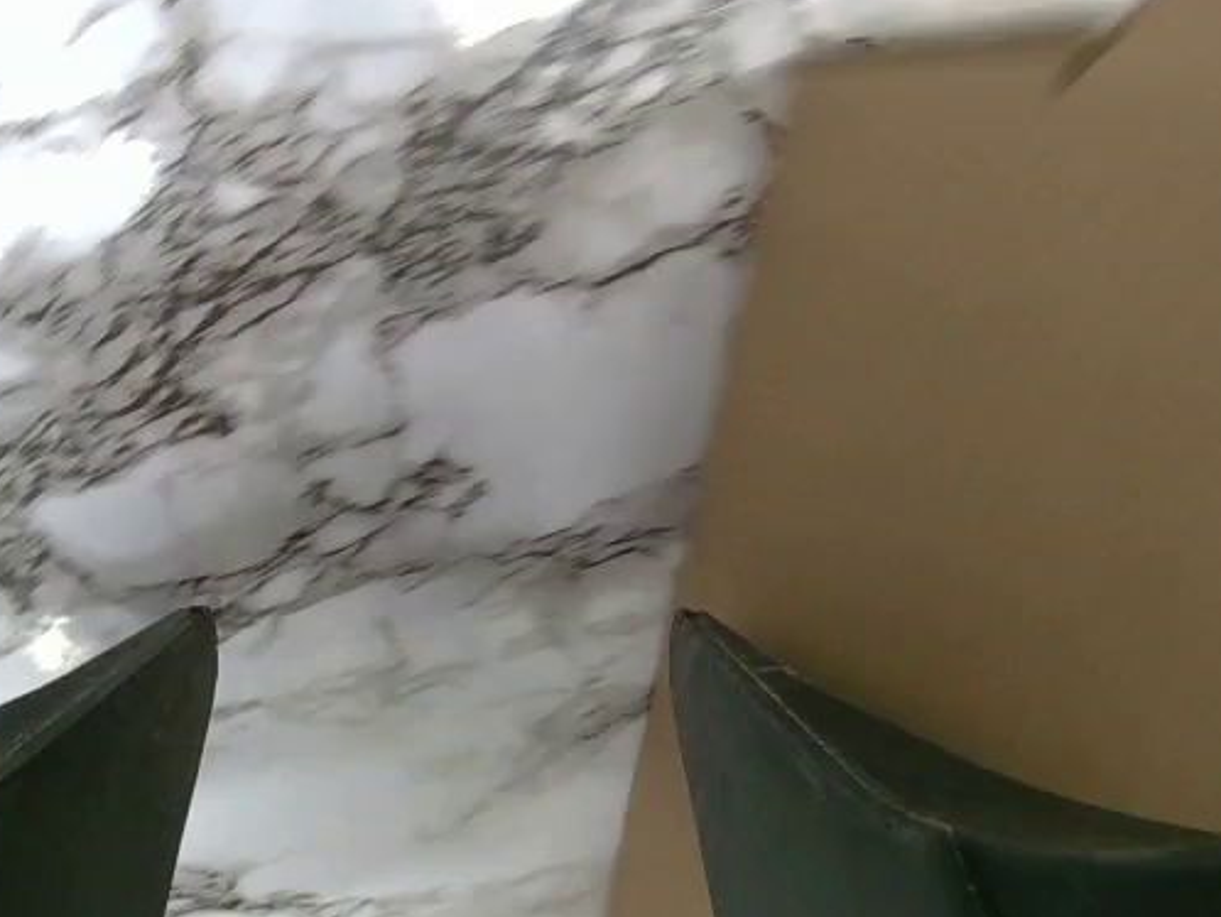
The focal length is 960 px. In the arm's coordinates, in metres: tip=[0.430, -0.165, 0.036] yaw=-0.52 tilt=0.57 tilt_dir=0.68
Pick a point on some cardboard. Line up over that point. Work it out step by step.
Cardboard: at (878, 467)
Where the gripper would land: (420, 587)
Gap right in the image ≈ 0.058 m
Gap up in the image ≈ 0.029 m
Image right, in the arm's axes = (cos(yaw), sin(yaw)) = (cos(-0.52), sin(-0.52)) = (0.868, -0.497)
Image up, in the arm's axes = (-sin(yaw), cos(yaw)) = (0.497, 0.868)
Move = gap right · image right + gap up · image up = 0.058 · (0.868, -0.497) + 0.029 · (0.497, 0.868) = (0.065, -0.004) m
Goal = tip + move = (0.430, -0.165) + (0.065, -0.004) = (0.495, -0.169) m
Length of the move = √(0.065² + (-0.004)²) = 0.065 m
Lined up before the move (within 0.02 m)? 0.065 ≥ 0.02, so no
